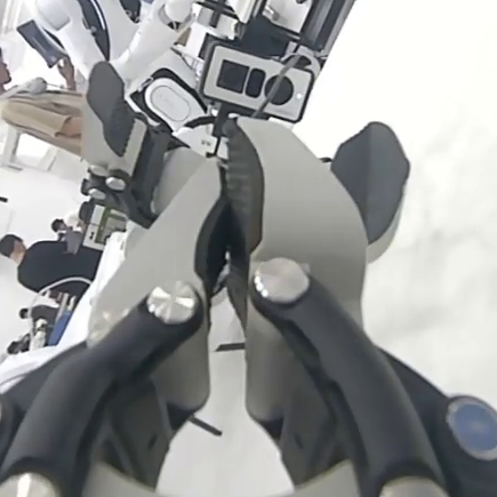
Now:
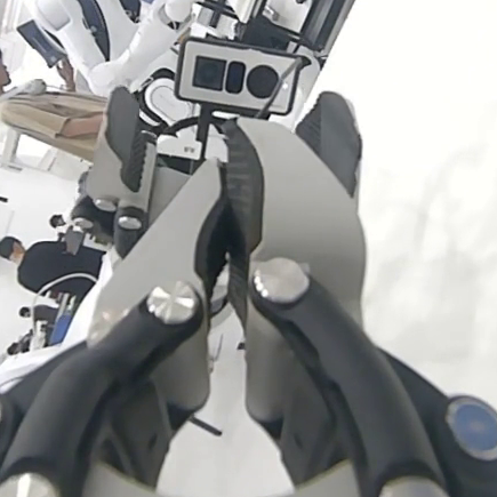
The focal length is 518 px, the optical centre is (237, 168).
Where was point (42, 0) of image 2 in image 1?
[42, 0]
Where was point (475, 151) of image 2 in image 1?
[476, 152]
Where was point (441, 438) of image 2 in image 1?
on the gripper
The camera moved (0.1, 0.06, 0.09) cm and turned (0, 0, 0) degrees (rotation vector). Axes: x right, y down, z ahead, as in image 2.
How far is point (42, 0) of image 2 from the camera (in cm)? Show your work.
In image 1: (42, 0)
Lens distortion: small
Corrected for the turn = (42, 0) rotated by (0, 0, 0) degrees = (42, 0)
Parallax in x = 42 - 42 = 0 px, too small to triangulate
Depth by eye ≈ 157.6 cm
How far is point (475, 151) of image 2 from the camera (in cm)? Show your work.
In image 1: (476, 152)
Lens distortion: small
Corrected for the turn = (476, 152) rotated by (0, 0, 0) degrees = (476, 152)
Parallax in x = 476 - 475 = 1 px, too small to triangulate
Depth by eye ≈ 30.0 cm
